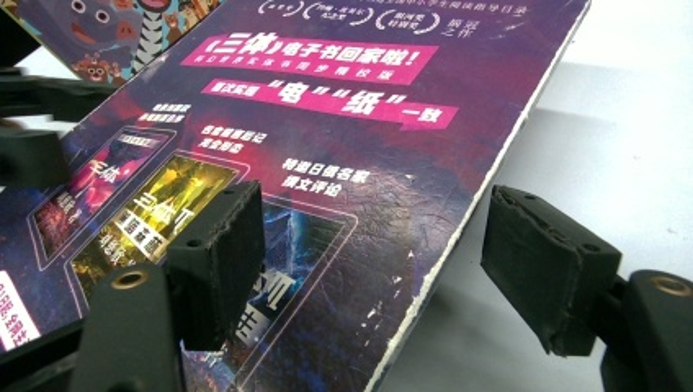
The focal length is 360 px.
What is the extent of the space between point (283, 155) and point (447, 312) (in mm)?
77

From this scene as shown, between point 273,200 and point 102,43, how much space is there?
0.28m

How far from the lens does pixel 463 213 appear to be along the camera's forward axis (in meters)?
0.08

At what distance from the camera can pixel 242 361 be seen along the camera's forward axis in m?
0.08

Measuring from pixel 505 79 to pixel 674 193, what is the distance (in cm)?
7.9

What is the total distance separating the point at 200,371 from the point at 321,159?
6.2 centimetres

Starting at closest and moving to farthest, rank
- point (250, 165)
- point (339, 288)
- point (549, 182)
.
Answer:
point (339, 288) < point (250, 165) < point (549, 182)

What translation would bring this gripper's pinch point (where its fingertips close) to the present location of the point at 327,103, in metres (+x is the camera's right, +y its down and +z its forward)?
(-0.015, -0.039, 0.012)

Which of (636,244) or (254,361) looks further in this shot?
(636,244)

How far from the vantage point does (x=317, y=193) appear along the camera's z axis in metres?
0.10

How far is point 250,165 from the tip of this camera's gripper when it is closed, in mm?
43

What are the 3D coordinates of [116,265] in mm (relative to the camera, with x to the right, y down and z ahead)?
(-67, 21, 104)

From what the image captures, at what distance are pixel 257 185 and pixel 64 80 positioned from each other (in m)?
0.18

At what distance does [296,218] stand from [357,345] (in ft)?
0.12

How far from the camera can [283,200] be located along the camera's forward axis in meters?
0.10

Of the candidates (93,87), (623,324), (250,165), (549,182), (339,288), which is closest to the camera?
(623,324)

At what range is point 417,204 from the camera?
8.7 cm

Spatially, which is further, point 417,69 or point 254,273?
point 417,69

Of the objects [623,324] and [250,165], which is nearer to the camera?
[623,324]

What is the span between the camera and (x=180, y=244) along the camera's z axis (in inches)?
2.50

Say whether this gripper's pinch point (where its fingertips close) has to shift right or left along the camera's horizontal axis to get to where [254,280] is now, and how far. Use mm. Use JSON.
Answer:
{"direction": "left", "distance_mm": 30}

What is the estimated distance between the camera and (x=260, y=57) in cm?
16.6

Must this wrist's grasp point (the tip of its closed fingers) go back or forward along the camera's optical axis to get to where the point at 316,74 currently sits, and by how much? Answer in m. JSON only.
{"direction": "forward", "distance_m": 0.030}

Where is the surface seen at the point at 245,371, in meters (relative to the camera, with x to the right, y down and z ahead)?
(-0.021, 0.037, 0.075)

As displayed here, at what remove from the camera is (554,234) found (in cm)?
6.9

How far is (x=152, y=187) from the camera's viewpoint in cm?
12.6

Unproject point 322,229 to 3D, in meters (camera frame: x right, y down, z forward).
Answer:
(-0.006, 0.009, 0.090)
